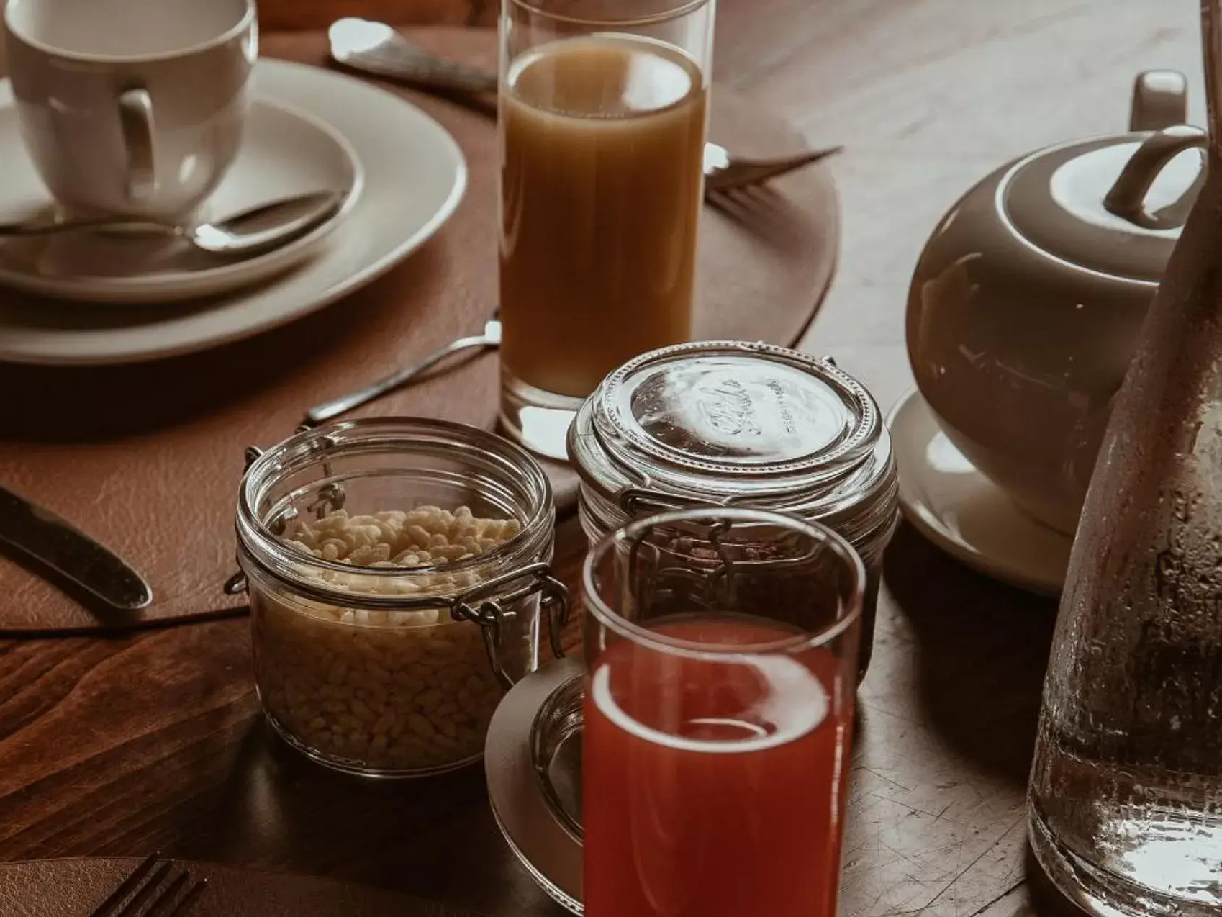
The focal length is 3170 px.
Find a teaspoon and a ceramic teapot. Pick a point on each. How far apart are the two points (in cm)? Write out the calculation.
Teaspoon: pixel (198, 235), depth ≈ 103.8 cm
Ceramic teapot: pixel (1051, 297), depth ≈ 86.1 cm
Offset in the image plane ≈ 25.4 cm
Depth offset = 103.8 − 86.1 = 17.7 cm
Distance = √(offset in the image plane² + depth offset²) = √(25.4² + 17.7²) = 31.0 cm
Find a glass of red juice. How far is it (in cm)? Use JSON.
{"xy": [712, 819], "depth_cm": 67.6}
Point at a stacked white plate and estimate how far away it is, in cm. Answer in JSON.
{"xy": [127, 267], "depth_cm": 103.1}
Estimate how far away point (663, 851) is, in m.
0.683
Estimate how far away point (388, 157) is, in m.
1.102
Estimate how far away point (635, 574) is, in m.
0.695
